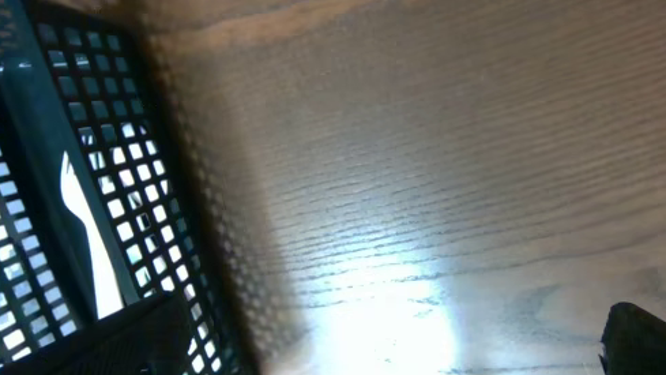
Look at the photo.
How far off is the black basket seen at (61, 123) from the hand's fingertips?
0.183 m
